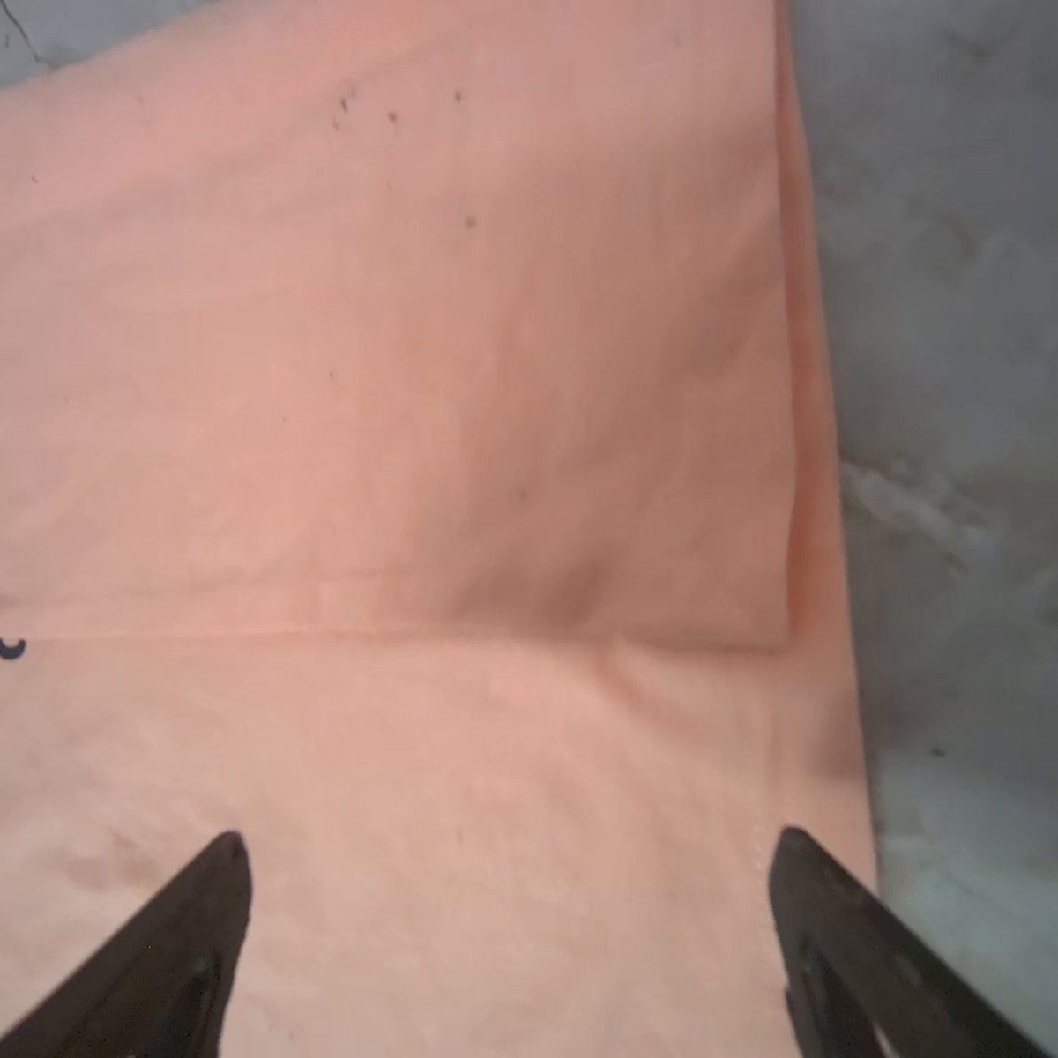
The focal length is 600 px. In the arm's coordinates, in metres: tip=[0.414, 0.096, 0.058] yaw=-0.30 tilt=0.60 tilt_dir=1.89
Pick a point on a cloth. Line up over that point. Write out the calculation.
Cloth: pixel (286, 368)
Going straight down, the gripper lands at: (569, 770)
Offset right in the image: about -0.071 m
Offset up in the image: about 0.088 m
Image right, in the arm's axes = (cos(yaw), sin(yaw)) = (cos(-0.30), sin(-0.30)) = (0.955, -0.296)
Image up, in the arm's axes = (-sin(yaw), cos(yaw)) = (0.296, 0.955)
Move = offset right * image right + offset up * image up = -0.071 * (0.955, -0.296) + 0.088 * (0.296, 0.955) = (-0.042, 0.105) m
New position = tip + move = (0.414, 0.096) + (-0.042, 0.105) = (0.372, 0.201) m
Length of the move = sqrt((-0.042)^2 + 0.105^2) = 0.113 m
Lined up to begin with (within 0.02 m)? 0.113 >= 0.02, so no
